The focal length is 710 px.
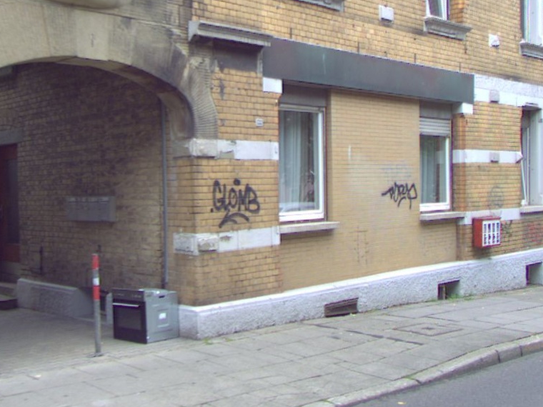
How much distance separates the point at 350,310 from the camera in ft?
35.4

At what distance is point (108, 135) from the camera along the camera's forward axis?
9.38 meters

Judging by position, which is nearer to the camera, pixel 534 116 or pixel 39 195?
pixel 39 195

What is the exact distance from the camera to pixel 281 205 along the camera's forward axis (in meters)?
10.3

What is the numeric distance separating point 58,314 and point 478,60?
8584mm

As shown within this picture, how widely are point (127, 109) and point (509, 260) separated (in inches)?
336

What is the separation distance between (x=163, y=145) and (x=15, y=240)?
4.32 metres

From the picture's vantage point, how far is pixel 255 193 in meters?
9.07

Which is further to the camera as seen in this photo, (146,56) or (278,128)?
(278,128)

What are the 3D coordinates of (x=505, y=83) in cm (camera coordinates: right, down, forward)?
(431, -218, 1448)

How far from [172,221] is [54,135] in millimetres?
2865

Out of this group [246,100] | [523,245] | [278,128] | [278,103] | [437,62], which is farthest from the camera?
[523,245]

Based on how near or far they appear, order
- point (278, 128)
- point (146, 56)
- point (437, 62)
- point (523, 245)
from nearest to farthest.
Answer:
point (146, 56), point (278, 128), point (437, 62), point (523, 245)

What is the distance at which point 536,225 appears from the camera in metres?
15.6

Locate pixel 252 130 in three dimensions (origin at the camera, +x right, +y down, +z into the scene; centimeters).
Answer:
(-26, -89, 905)

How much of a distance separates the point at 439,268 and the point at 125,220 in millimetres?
5731

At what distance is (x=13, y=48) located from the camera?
253 inches

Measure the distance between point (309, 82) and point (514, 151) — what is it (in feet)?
20.2

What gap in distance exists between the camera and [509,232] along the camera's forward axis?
48.0 ft

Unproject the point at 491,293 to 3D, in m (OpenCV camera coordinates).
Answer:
(3.75, 1.53, 13.25)

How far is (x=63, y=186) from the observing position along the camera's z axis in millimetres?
10100

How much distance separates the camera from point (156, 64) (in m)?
7.82

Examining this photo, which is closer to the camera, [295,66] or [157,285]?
[157,285]
